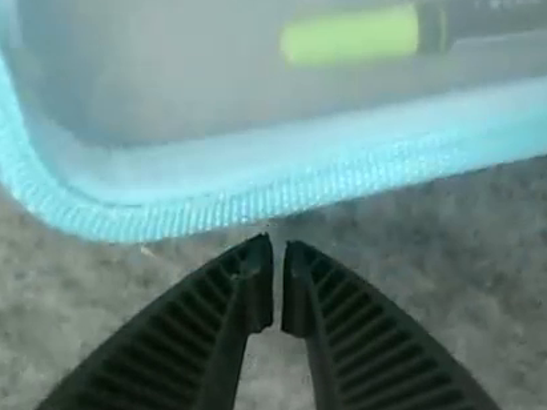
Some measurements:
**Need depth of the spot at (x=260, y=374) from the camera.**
Depth: 5.7 in.

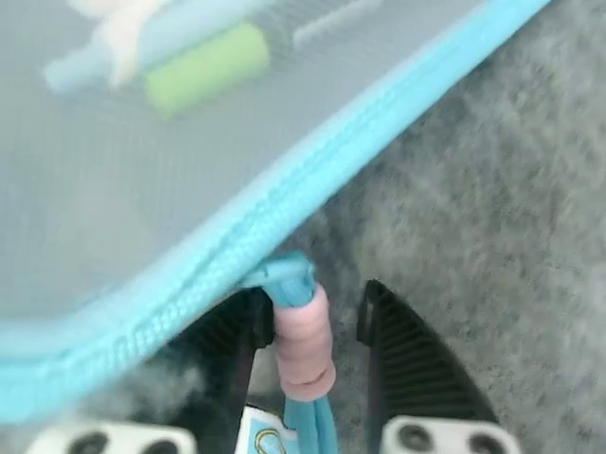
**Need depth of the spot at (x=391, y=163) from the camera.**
Depth: 5.8 in.

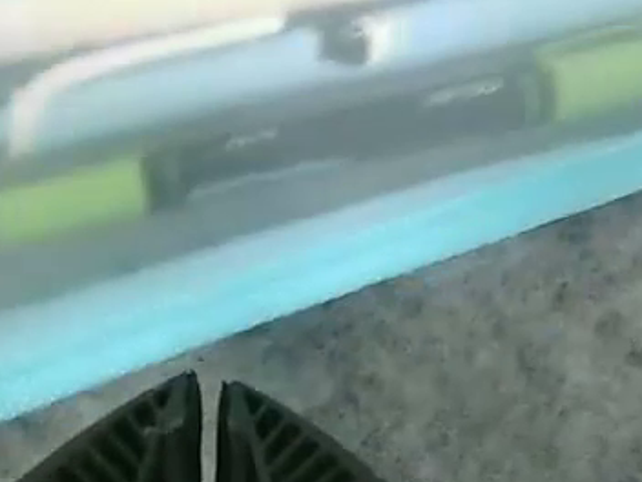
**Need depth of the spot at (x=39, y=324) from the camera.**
Depth: 5.5 in.

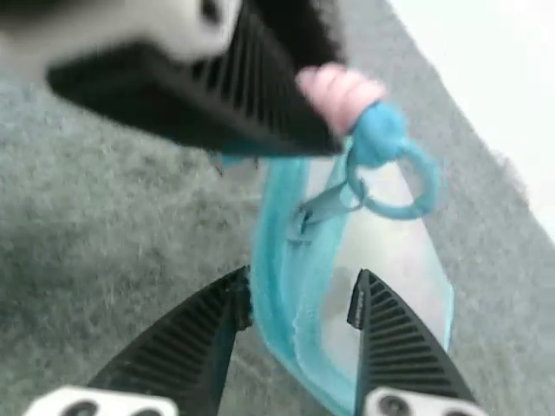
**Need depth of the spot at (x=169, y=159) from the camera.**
Depth: 9.9 in.

